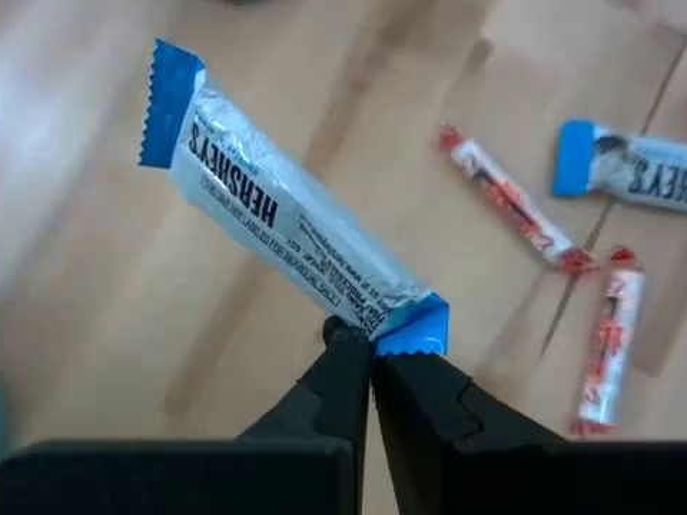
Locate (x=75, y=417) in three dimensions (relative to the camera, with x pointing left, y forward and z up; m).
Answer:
(0.118, 0.199, -0.070)

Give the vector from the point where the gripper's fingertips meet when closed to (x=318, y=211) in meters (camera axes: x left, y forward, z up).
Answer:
(0.012, -0.017, 0.029)

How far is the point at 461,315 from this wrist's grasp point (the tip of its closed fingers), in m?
0.100

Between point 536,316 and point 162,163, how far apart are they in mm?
159

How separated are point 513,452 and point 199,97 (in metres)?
0.093

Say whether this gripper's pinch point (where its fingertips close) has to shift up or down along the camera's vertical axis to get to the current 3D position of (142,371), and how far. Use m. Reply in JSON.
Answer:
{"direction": "down", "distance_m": 0.030}

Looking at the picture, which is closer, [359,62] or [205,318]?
[205,318]

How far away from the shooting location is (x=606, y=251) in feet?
0.660

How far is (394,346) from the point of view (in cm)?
9.0

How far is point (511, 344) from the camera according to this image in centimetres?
19.6

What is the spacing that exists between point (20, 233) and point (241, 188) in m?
0.177

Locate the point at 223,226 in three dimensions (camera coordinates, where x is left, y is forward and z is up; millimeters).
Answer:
(28, 108, 7)

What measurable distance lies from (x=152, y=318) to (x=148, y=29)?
0.489 ft

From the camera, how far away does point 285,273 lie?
103 mm

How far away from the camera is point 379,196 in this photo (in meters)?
0.212

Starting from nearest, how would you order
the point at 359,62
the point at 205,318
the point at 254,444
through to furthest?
1. the point at 254,444
2. the point at 205,318
3. the point at 359,62

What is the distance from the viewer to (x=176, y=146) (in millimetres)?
107

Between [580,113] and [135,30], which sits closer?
[580,113]

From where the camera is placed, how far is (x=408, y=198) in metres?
0.211

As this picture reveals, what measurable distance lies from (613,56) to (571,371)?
5.77 inches

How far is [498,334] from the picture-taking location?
197 mm

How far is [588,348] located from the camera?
19.3 centimetres

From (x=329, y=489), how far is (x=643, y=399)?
7.85 inches

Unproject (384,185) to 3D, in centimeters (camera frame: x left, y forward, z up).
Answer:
(-1.8, 21.2, 3.3)

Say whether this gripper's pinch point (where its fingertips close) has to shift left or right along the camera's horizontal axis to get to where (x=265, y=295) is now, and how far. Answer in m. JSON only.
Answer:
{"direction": "left", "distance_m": 0.041}

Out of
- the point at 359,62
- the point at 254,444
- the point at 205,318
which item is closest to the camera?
the point at 254,444

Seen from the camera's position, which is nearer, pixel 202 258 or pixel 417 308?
pixel 417 308
